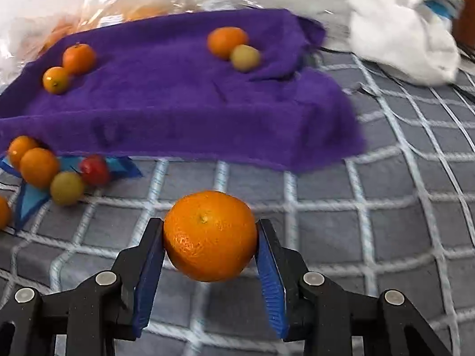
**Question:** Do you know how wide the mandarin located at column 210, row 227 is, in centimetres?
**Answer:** 3.7 cm.

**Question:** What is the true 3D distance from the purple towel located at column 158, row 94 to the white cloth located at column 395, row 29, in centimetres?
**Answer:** 23.4 cm.

